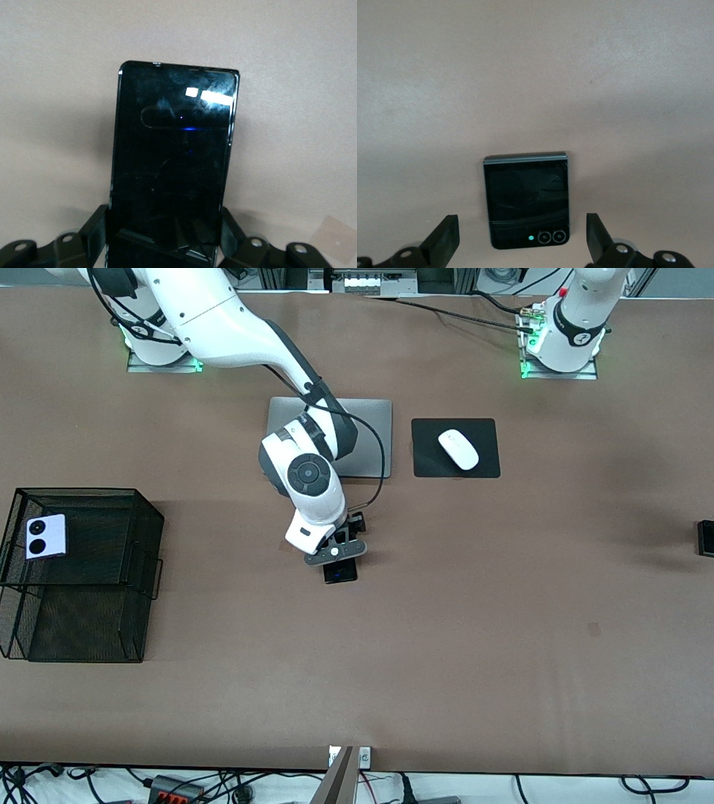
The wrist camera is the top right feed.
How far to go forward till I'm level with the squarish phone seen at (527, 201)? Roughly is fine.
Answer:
2cm
